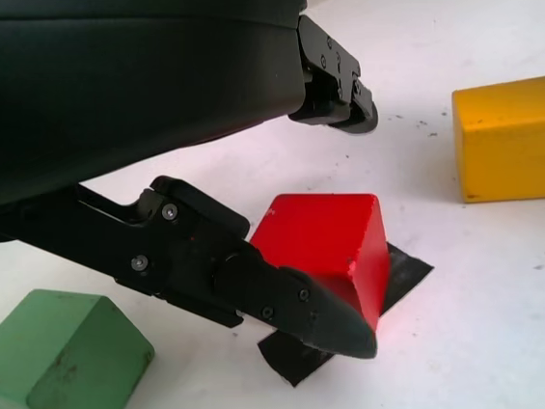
Compute the depth of the green block in camera coordinates. Round it.

Roughly 13cm.

How much distance lies between the surface at (535, 187) and the surface at (489, 12), point to point? Round it.

It comes to 24cm.

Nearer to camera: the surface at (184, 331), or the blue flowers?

I don't see the blue flowers anywhere in the frame.

